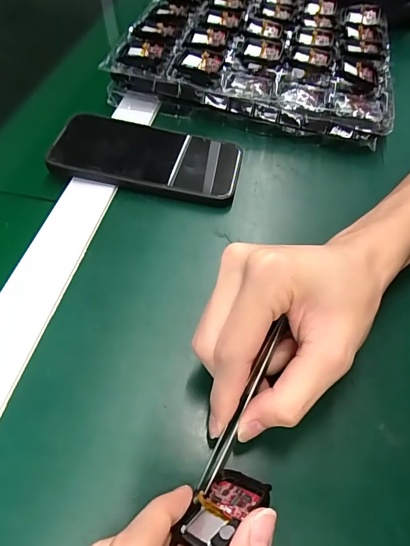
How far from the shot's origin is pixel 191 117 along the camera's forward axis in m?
0.397

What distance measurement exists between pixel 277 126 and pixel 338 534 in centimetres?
34.3

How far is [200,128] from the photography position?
40.3cm

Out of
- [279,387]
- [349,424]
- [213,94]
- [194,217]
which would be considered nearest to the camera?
[279,387]

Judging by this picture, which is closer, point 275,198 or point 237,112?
point 275,198

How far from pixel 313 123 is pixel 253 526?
340mm

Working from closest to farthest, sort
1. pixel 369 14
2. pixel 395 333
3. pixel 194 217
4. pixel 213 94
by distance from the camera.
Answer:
pixel 395 333
pixel 194 217
pixel 213 94
pixel 369 14

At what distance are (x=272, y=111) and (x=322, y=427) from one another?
0.293 meters

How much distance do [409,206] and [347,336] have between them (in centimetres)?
12.6

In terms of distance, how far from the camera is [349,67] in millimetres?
391

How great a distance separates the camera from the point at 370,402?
23.1 cm

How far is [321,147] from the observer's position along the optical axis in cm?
38.3

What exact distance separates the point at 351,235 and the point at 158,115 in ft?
0.834

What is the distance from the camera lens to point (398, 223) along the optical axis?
0.247 meters

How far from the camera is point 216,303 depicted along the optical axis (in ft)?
0.670

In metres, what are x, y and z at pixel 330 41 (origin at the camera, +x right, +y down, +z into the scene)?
(0.138, -0.254, 0.421)

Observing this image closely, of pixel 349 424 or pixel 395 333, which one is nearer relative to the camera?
pixel 349 424

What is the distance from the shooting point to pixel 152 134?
0.372 metres

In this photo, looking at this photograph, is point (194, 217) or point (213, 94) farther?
point (213, 94)

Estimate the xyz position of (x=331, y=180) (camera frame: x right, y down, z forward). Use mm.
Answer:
(123, -89, 365)

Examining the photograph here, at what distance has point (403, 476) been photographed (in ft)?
0.680

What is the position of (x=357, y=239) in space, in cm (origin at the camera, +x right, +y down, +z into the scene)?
(9.8, -2.1, 23.8)

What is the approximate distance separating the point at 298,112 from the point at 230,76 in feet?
0.271
